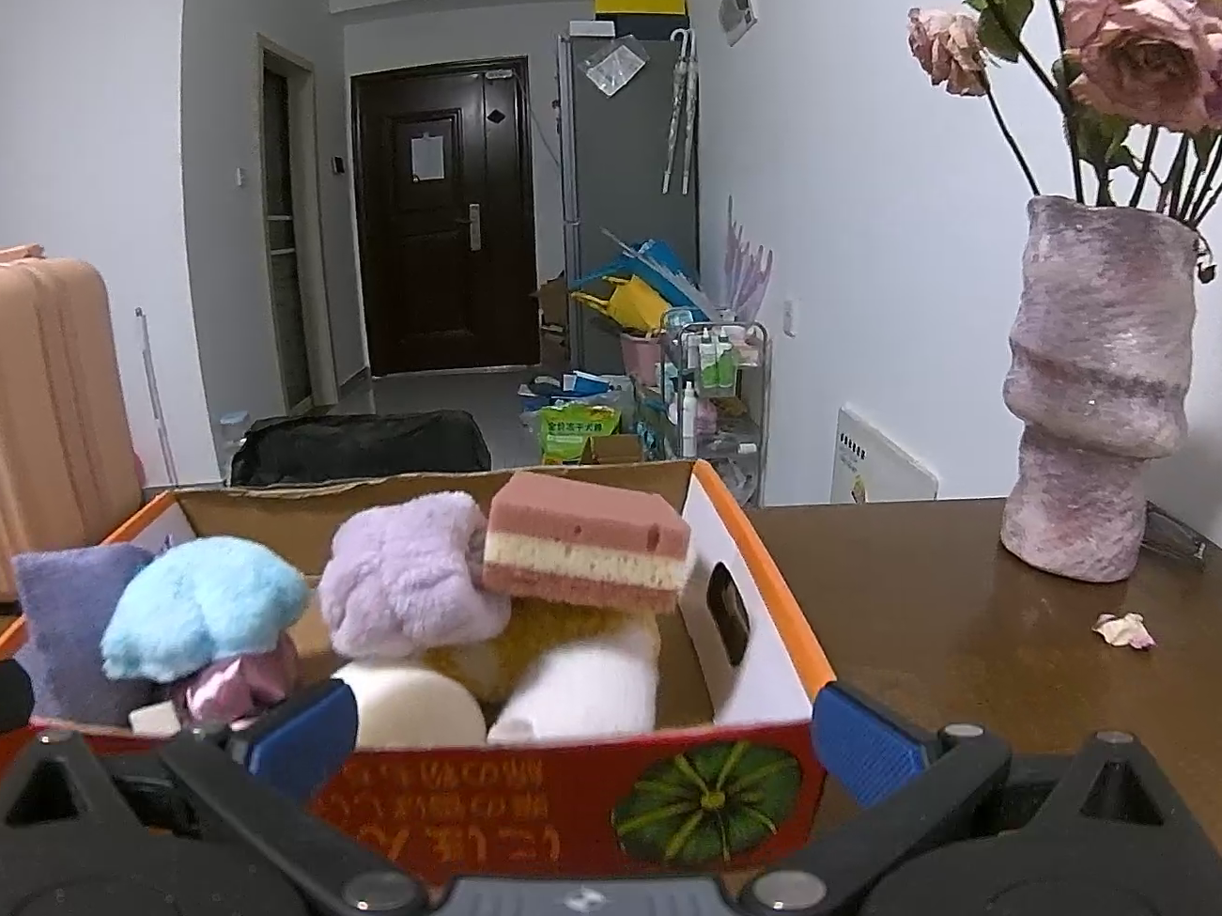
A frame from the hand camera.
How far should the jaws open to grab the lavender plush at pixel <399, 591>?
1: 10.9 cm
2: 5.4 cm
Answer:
2
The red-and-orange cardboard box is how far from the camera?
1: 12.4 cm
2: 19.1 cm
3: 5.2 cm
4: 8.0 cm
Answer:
2
